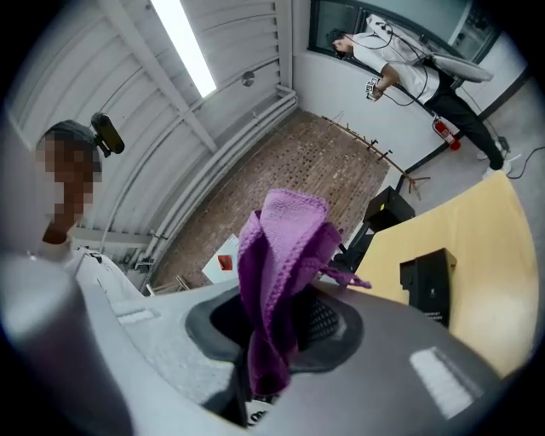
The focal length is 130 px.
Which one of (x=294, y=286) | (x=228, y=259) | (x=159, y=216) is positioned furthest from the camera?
(x=159, y=216)

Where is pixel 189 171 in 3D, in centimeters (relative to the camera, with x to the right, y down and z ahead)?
(-139.0, -71.9, 177.0)

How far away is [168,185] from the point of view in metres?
1.584

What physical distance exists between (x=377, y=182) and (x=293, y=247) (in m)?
2.478

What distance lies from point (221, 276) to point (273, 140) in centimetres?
219.4

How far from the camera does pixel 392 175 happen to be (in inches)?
69.12

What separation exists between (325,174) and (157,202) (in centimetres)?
266.3

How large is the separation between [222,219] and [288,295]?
1.965 meters

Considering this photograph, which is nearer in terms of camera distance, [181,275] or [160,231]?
[160,231]

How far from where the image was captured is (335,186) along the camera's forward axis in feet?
6.024

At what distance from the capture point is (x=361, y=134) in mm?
1777

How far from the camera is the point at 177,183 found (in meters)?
1.731

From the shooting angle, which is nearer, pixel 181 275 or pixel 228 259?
pixel 228 259

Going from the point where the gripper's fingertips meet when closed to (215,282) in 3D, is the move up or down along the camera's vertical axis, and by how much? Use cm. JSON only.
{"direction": "down", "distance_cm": 58.3}

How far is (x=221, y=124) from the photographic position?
5.459 ft

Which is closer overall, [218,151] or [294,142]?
[218,151]

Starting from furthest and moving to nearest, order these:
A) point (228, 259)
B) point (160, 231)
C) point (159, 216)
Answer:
point (159, 216) > point (160, 231) > point (228, 259)

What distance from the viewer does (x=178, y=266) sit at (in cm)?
176.8

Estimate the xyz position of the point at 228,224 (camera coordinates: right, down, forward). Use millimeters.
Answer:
(-707, 116, 1832)

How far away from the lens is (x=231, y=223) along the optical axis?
183.1 centimetres

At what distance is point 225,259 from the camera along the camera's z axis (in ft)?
3.727

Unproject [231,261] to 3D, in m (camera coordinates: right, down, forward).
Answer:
(-0.423, 0.417, 1.132)

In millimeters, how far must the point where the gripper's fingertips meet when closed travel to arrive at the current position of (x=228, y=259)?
1173

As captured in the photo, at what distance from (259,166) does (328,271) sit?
2098mm

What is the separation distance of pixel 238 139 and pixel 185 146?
0.793 m

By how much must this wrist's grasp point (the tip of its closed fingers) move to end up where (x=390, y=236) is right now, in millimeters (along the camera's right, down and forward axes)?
(511, 35, 352)

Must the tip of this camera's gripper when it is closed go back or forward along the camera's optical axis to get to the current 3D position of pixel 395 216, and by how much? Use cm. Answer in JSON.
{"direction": "forward", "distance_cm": 88.0}
